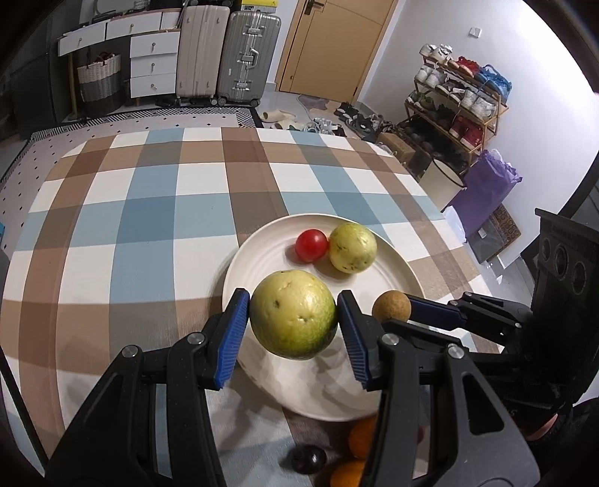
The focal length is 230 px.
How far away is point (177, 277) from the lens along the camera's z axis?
184 millimetres

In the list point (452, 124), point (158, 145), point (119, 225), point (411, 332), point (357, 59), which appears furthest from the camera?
point (357, 59)

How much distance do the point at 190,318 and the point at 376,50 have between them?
8.689 ft

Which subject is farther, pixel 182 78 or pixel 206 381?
pixel 182 78

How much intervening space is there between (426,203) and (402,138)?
1358 mm

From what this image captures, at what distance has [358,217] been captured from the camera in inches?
11.88

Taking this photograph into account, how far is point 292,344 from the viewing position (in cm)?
9.9

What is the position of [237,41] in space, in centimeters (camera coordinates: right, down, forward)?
(-35.6, -124.3, 106.3)

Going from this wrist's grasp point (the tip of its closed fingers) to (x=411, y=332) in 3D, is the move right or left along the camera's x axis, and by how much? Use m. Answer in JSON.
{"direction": "right", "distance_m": 0.071}

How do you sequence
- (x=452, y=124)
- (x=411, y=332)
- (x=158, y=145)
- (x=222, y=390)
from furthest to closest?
(x=452, y=124) > (x=158, y=145) > (x=222, y=390) > (x=411, y=332)

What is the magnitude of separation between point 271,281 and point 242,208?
160mm

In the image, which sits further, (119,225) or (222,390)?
(119,225)

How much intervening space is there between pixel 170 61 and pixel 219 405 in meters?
1.720

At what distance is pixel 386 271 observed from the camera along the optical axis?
24.1cm

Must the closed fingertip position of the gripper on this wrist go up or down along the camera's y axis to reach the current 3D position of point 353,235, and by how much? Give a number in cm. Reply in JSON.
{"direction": "up", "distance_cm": 3.4}

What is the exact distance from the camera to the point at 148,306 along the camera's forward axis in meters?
0.159

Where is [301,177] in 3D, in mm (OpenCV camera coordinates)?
(12, -82, 324)

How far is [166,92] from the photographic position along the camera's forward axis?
1.204 m

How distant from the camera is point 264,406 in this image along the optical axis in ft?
0.447

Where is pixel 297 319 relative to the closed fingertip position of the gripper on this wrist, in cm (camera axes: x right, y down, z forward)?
(0.2, 0.3, -3.1)

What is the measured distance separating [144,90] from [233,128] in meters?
1.435

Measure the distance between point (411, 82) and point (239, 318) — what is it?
2.261 meters

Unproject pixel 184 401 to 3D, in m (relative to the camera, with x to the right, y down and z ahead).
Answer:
(-0.031, 0.047, 0.047)

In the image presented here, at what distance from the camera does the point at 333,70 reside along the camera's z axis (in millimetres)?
1844

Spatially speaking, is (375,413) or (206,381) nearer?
(206,381)

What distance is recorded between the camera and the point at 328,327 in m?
0.105

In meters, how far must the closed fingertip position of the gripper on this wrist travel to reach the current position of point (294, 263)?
0.091
